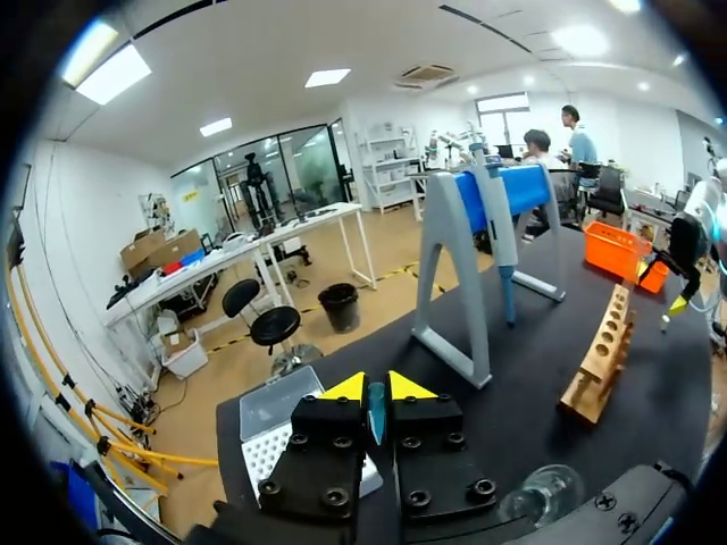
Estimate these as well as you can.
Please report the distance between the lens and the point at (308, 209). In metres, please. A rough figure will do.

5.5 m

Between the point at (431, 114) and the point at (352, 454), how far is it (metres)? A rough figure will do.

5.9 m

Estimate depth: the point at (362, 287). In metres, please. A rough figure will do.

2.2 m

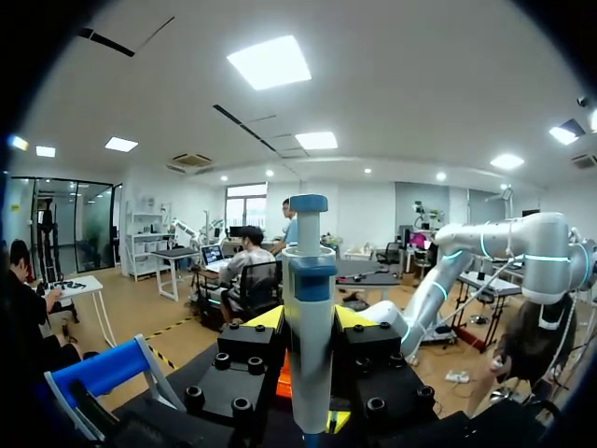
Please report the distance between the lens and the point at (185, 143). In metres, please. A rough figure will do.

2.6 m

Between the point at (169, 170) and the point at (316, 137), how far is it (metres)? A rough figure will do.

3.7 m

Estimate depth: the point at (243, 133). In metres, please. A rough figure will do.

2.6 m

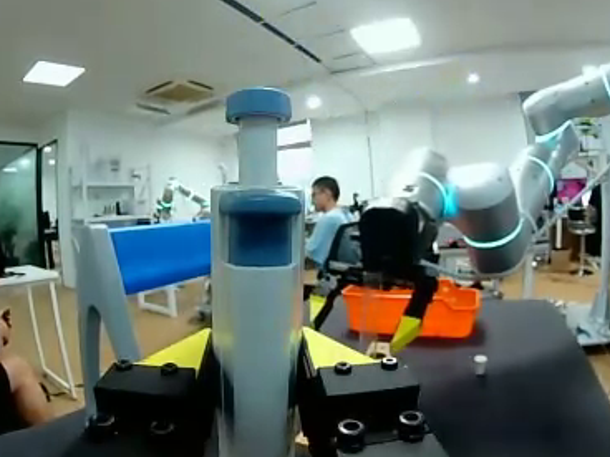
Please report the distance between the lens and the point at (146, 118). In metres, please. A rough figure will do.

4.9 m

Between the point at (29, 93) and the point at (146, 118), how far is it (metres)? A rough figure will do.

2.0 m

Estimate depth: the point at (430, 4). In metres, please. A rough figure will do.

2.4 m

